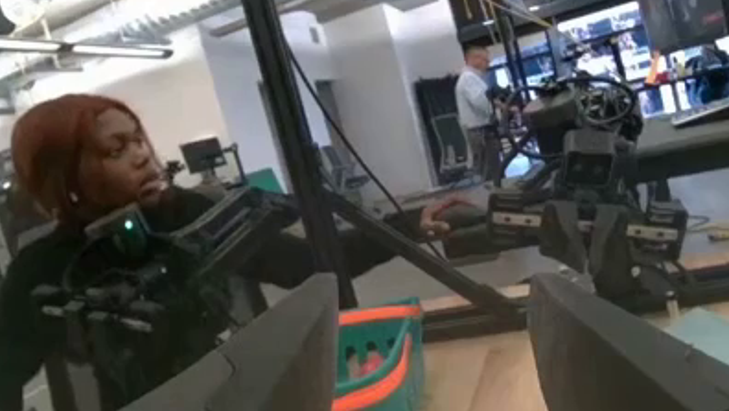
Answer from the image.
Can you tell how far pixel (370, 72) is from the camera? I need it in feet.
17
Is pixel (91, 61) in excess of 7 ft from the lens? Return a boolean.
True
From the camera, how far is pixel (389, 70)? I need it in feet.
17
What's the z-distance of pixel (704, 328) from the camera? I need it in feet.
2
Camera-wise, pixel (560, 343) or pixel (407, 39), which is closer?
pixel (560, 343)
